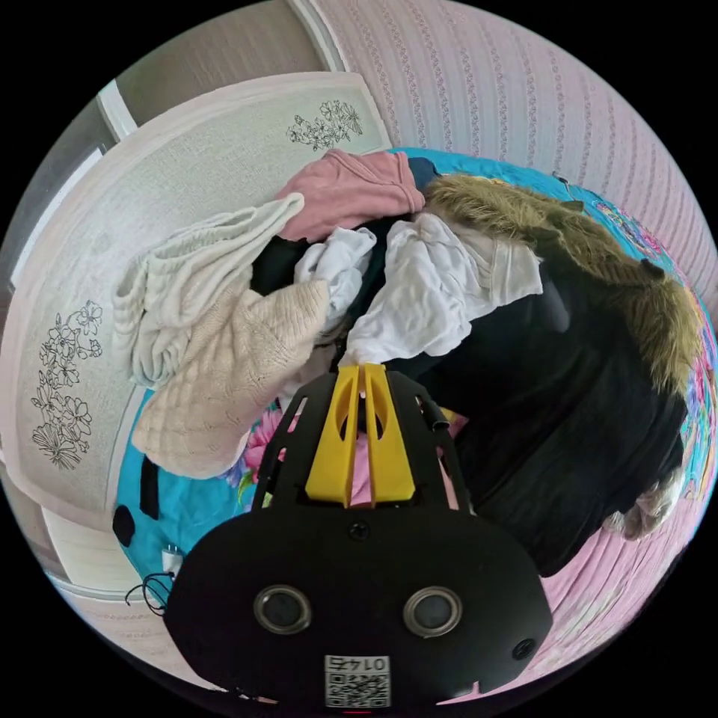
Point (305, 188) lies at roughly 26.5 cm from the camera.
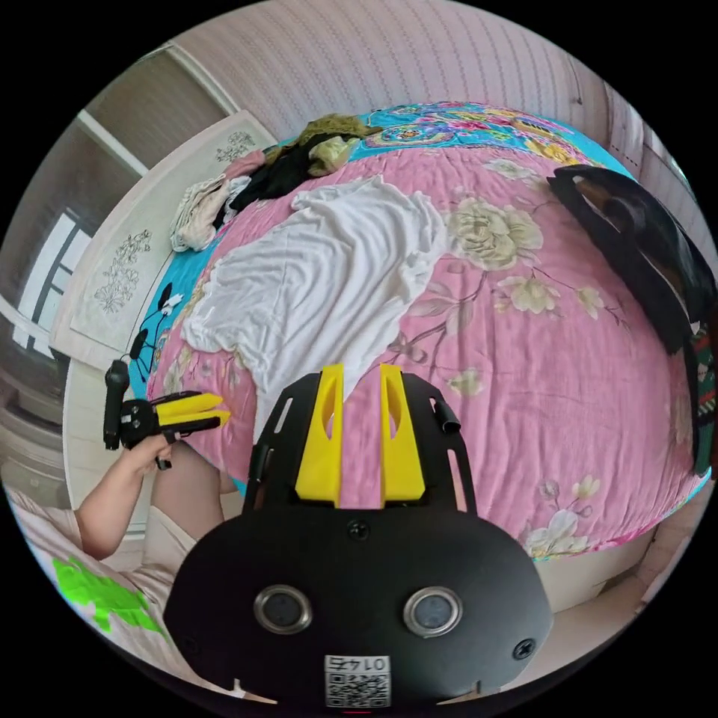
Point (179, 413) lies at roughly 28.0 cm from the camera.
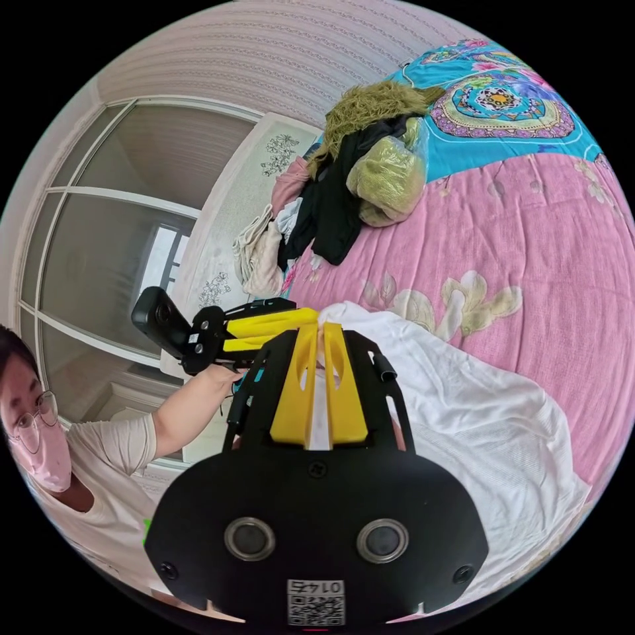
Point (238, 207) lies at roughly 89.3 cm from the camera.
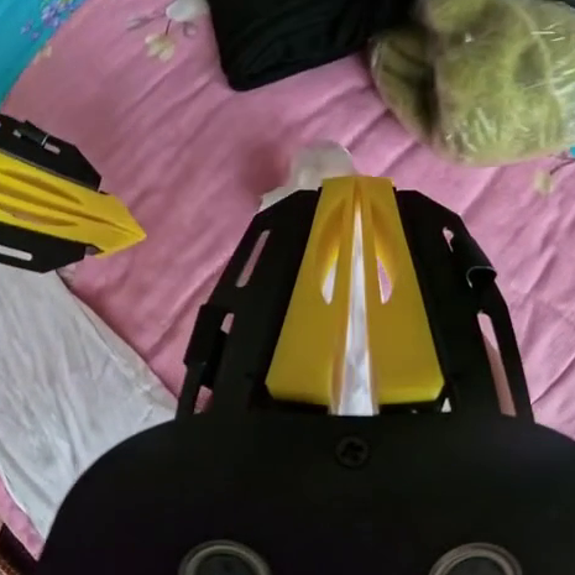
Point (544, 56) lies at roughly 10.1 cm from the camera.
